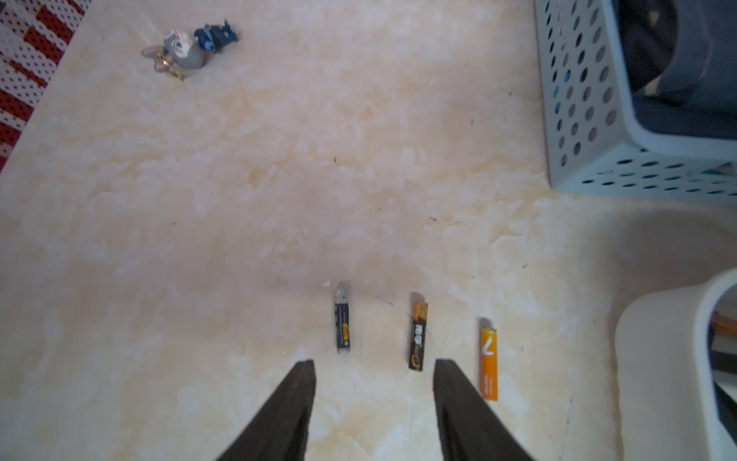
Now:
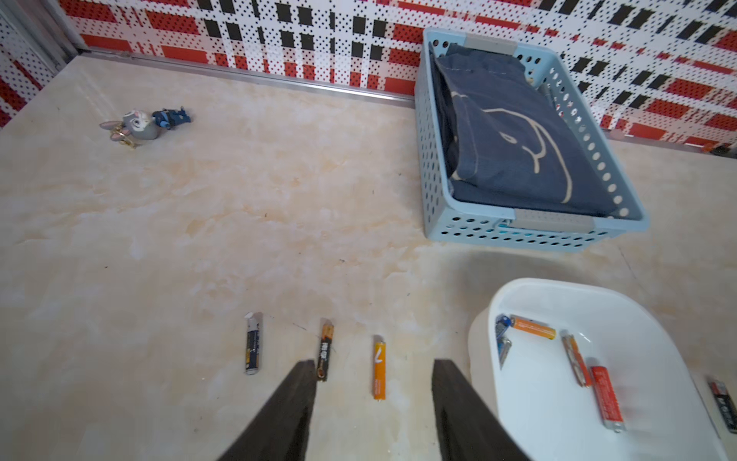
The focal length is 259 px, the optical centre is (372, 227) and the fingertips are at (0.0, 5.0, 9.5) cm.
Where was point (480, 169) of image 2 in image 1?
[711, 70]
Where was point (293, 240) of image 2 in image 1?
[370, 192]
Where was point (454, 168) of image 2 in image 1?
[653, 72]
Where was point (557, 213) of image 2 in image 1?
out of view
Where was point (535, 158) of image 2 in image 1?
out of view
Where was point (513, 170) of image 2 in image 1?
out of view
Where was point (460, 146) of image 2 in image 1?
[679, 29]
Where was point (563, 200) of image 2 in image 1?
out of view
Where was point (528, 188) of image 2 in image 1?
out of view
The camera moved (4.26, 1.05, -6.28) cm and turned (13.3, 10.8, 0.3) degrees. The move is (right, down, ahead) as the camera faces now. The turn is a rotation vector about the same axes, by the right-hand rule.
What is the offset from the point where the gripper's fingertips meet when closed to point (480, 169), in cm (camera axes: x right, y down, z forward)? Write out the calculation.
In image 1: (711, 70)
Lens distortion: small
With the camera's turn undone = (711, 70) rotated by (-13.3, -10.8, -0.3) degrees = (582, 161)
Shift in x = 582 − 480 = 102 px
Pixels from centre = 582 − 372 = 210 px
Depth = (focal length × move right − pixels from centre × move ahead) / shift = (259 × 4.26 − 210 × (-6.28)) / 102 = (1103.34 − (-1318.8)) / 102 = 2422.14 / 102 = 23.7 cm
Right of the camera ≈ 9.8 cm
Down from the camera ≈ -5.0 cm
From the fingertips = (right, down, depth) − fingertips = (9.8, -5.0, 23.7) − (0.0, 5.0, 9.5) = (9.8, -10.0, 14.2) cm
Between the fingers? no
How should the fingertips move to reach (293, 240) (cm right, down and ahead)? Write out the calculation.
In image 1: (370, 192)
Lens distortion: small
With the camera's turn undone = (370, 192) rotated by (-13.3, -10.8, -0.3) degrees = (320, 253)
Shift in x = 320 − 293 = 27 px
Pixels from centre = 320 − 372 = -52 px
Depth = (focal length × move right − pixels from centre × move ahead) / shift = (259 × 4.26 − (-52) × (-6.28)) / 27 = (1103.34 − 326.56) / 27 = 776.78 / 27 = 28.8 cm
Right of the camera = (x − centre x) × depth / focal length = (293 − 372) × 28.8 / 259 = -8.8 cm
Down from the camera = (y − centre y) × depth / focal length = (240 − 227) × 28.8 / 259 = 1.4 cm
From the fingertips = (right, down, depth) − fingertips = (-8.8, 1.4, 28.8) − (0.0, 5.0, 9.5) = (-8.8, -3.6, 19.3) cm
Between the fingers? no
